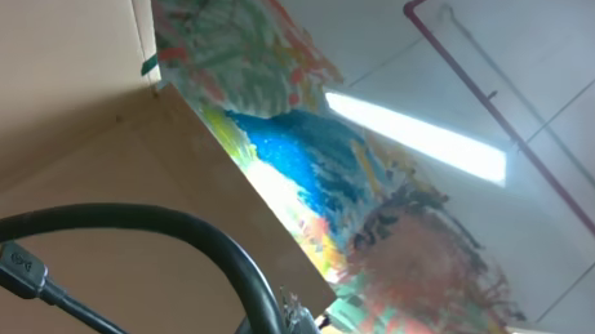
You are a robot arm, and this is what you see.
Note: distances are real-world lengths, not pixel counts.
**Question:** How far would I have to move to get from pixel [341, 312] to pixel [218, 71] in a straight line?
**Answer:** ~1.68 meters

**Question:** Using depth, how far is pixel [70, 190] from pixel [331, 21]?
**Answer:** ~2.30 meters

**Question:** For this image, is the camera closer to pixel [70, 190] or not, when compared with pixel [331, 21]? Answer yes or no.
**Answer:** yes

